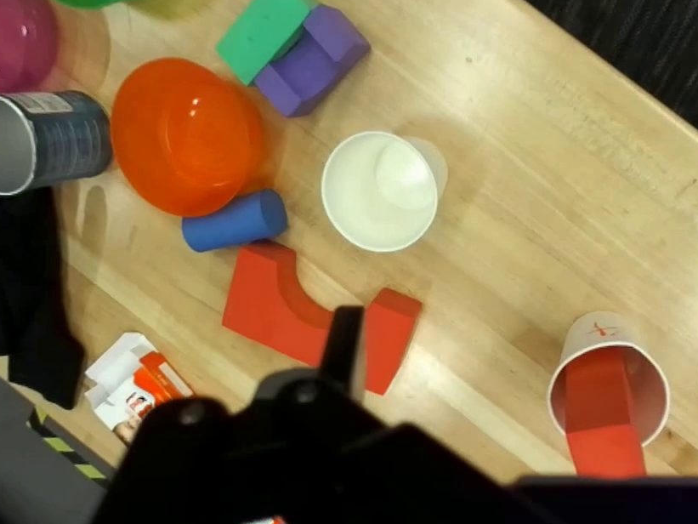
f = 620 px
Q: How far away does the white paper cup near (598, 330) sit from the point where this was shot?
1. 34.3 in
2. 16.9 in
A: 2. 16.9 in
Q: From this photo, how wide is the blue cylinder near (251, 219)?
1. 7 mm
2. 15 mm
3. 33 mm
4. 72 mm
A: 3. 33 mm
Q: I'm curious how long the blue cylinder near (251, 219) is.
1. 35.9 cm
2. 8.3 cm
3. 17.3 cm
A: 2. 8.3 cm
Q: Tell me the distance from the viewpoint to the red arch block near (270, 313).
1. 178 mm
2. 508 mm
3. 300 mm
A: 2. 508 mm
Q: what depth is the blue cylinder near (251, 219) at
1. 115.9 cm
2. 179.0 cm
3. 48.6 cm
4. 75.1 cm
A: 3. 48.6 cm
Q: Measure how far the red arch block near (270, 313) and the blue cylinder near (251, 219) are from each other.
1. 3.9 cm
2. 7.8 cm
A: 2. 7.8 cm
